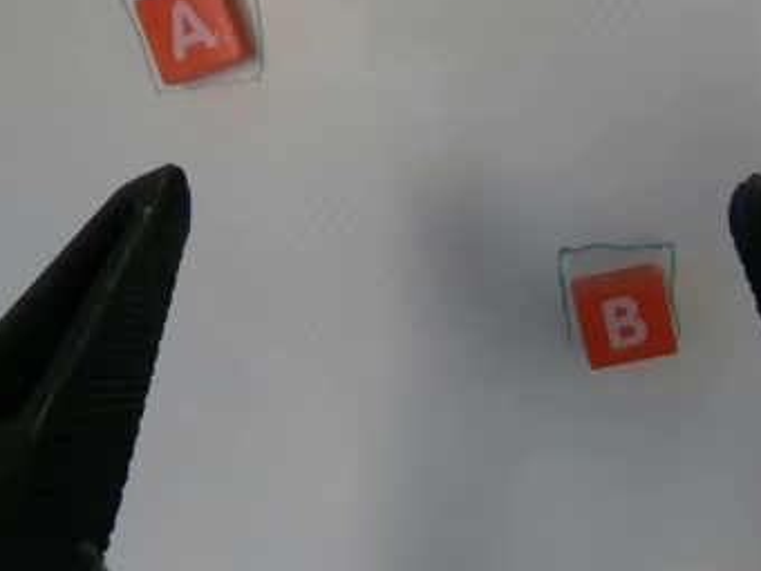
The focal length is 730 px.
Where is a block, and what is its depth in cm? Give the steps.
Position in the image: (623, 298)
Edges: (580, 325), (670, 306)
Size in the image = sqrt((670 - 580)**2 + (325 - 306)**2) = 92 px
Real size ~ 3.0 cm
Depth = focal length * real size / size in the image = 730 * 3.0 / 92 = 23.8 cm
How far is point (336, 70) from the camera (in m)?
0.253
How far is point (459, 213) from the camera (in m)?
0.258
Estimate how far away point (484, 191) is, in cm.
25.5
